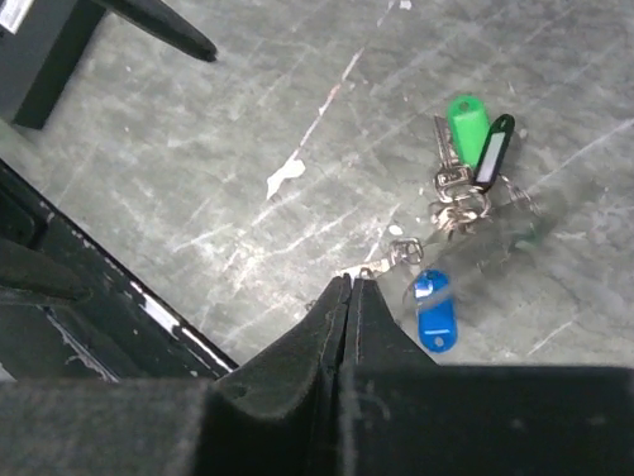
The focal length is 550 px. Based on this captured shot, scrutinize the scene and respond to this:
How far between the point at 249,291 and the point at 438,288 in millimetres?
126

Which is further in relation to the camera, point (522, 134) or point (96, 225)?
point (96, 225)

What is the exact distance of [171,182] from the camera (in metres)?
0.397

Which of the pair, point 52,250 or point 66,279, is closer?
point 66,279

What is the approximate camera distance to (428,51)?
33.1 centimetres

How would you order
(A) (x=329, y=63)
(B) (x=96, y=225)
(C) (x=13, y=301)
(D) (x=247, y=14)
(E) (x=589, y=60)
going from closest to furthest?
(C) (x=13, y=301) < (E) (x=589, y=60) < (A) (x=329, y=63) < (D) (x=247, y=14) < (B) (x=96, y=225)

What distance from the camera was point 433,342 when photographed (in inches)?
12.65

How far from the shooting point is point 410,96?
1.096ft

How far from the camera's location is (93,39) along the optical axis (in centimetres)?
42.6

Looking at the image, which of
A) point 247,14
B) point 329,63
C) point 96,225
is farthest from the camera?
point 96,225

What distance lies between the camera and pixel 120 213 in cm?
41.2

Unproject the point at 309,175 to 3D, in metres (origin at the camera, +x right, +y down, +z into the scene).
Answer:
(-0.004, -0.041, 0.358)

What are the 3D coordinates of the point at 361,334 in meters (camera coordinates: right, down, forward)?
(0.008, 0.017, 0.098)

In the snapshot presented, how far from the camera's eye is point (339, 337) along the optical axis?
0.099 metres

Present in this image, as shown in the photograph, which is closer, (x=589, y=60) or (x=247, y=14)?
(x=589, y=60)

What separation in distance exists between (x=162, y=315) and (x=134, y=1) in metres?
0.298

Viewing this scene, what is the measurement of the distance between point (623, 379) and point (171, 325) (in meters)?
0.382

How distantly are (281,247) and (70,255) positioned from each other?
0.557ft

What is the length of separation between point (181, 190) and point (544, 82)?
0.249 meters

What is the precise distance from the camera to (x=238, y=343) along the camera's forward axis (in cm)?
37.4

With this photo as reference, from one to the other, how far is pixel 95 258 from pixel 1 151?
127mm

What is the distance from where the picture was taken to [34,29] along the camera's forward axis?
41.4cm

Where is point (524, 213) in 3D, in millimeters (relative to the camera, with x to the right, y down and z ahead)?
(120, -14, 308)
